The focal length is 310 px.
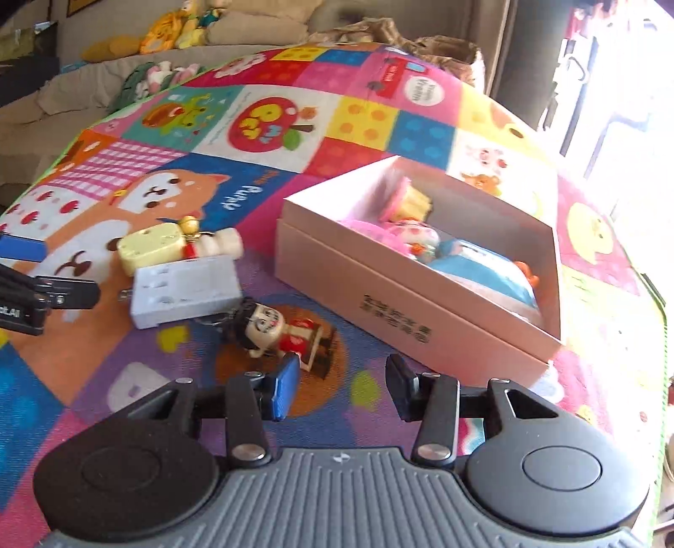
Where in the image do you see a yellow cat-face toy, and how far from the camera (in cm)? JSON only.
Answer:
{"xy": [150, 249], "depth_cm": 20.9}

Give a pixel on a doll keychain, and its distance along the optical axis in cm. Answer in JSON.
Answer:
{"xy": [274, 331], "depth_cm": 17.8}

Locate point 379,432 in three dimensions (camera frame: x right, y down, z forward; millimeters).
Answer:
(22, 84, 169)

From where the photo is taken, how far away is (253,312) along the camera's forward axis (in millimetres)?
179

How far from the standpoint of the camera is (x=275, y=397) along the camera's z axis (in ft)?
0.313

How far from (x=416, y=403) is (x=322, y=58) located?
66.8 centimetres

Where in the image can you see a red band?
(190, 251)

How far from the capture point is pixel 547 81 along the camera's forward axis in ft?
2.366

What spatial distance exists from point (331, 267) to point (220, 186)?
9.56 inches

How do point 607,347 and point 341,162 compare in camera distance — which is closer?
point 607,347

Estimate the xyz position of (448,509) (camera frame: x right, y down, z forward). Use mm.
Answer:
(18, 37, 41)

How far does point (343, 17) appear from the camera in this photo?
0.923 m

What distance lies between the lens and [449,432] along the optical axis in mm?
64

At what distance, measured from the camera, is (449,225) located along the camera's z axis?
0.343 m

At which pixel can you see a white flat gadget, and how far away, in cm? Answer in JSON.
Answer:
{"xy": [185, 290], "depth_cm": 19.6}

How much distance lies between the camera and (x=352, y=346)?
0.696ft

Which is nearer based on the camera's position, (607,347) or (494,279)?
(494,279)

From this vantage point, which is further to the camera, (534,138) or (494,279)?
(534,138)

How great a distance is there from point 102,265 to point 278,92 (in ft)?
1.447

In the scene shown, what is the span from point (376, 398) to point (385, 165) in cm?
24.7

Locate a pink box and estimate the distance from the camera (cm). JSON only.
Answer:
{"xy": [400, 304], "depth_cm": 18.9}

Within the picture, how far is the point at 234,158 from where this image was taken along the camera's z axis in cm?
44.1
